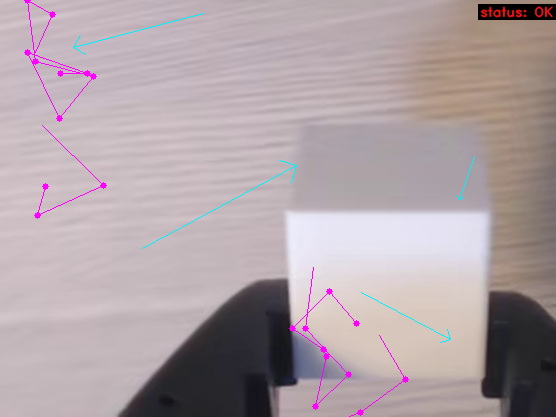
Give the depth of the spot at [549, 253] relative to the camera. It's roughly 17.8 centimetres from the lens.
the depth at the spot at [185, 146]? 19.9 centimetres from the camera.
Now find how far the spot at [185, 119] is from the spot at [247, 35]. ~2.9 centimetres
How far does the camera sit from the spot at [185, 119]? Its depth is about 19.9 centimetres.
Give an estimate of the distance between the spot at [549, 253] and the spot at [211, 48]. Around 11.1 centimetres, point to point.
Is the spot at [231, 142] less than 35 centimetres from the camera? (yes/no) yes
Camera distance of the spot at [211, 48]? Approximately 19.5 centimetres.
